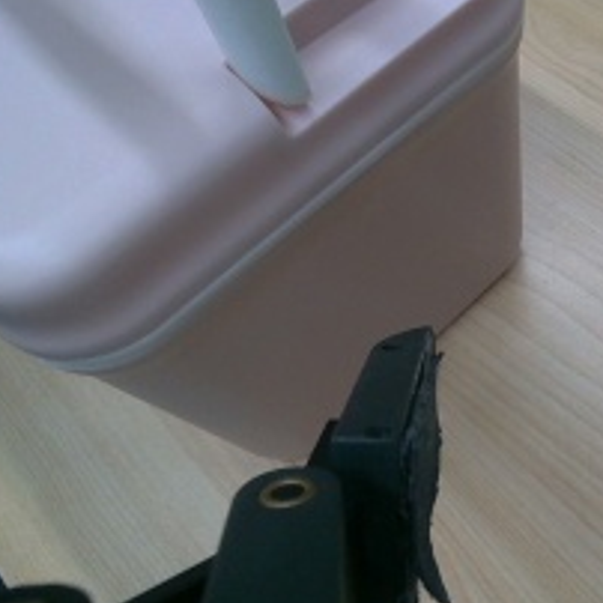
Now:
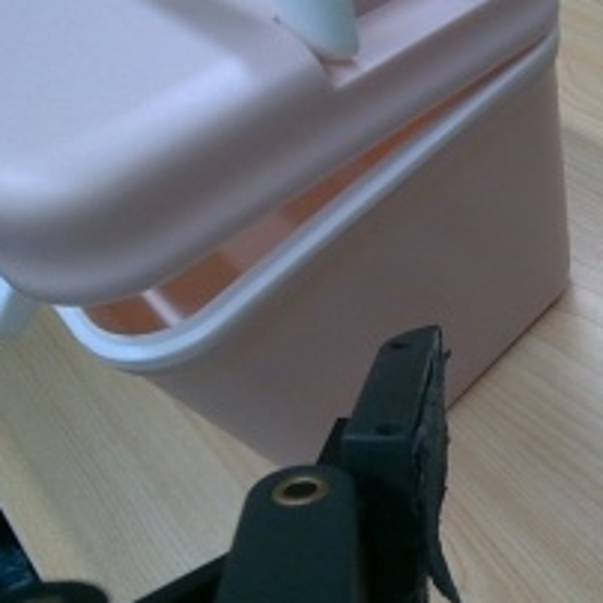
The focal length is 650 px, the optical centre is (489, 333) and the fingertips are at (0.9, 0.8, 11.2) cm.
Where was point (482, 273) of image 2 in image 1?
[432, 254]
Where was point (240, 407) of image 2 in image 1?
[194, 396]
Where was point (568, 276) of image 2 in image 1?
[520, 246]
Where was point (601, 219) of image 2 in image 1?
[555, 187]
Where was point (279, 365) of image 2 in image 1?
[232, 357]
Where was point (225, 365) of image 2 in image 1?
[174, 361]
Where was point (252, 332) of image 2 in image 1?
[203, 332]
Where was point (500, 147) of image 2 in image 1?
[456, 138]
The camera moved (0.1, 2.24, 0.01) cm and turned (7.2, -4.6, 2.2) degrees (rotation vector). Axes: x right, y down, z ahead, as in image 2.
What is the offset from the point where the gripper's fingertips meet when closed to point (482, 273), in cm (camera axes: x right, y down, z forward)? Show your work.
In image 1: (432, 254)
Lens distortion: small
Corrected for the turn = (432, 254) rotated by (-7.2, 4.6, -2.2) degrees = (483, 337)
Shift in y = 337 - 273 = 64 px
Pixels from centre = 337 - 333 = 4 px
Depth = (focal length * move down - pixels from centre * move ahead) / shift = (650 * 2.24 - 4 * 0.01) / 64 = (1456 - 0.04) / 64 = 1455.96 / 64 = 22.7 cm
Right of the camera = (x - centre x) * depth / focal length = (482 - 489) * 22.7 / 650 = -0.2 cm
Down from the camera = (y - centre y) * depth / focal length = (273 - 333) * 22.7 / 650 = -2.1 cm
Offset = (right, down, depth) - fingertips = (-0.2, -2.1, 22.7) - (0.9, 0.8, 11.2) = (-1.1, -2.9, 11.5) cm
Between the fingers? no
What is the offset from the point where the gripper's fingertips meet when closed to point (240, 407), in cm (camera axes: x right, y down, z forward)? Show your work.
In image 1: (194, 396)
Lens distortion: small
Corrected for the turn = (194, 396) rotated by (-7.2, 4.6, -2.2) degrees = (254, 487)
Shift in y = 487 - 407 = 80 px
Pixels from centre = 487 - 333 = 154 px
Depth = (focal length * move down - pixels from centre * move ahead) / shift = (650 * 2.24 - 154 * 0.01) / 80 = (1456 - 1.54) / 80 = 1454.46 / 80 = 18.2 cm
Right of the camera = (x - centre x) * depth / focal length = (240 - 489) * 18.2 / 650 = -7.0 cm
Down from the camera = (y - centre y) * depth / focal length = (407 - 333) * 18.2 / 650 = 2.1 cm
Offset = (right, down, depth) - fingertips = (-7.0, 2.1, 18.2) - (0.9, 0.8, 11.2) = (-7.9, 1.3, 7.0) cm
Between the fingers? no
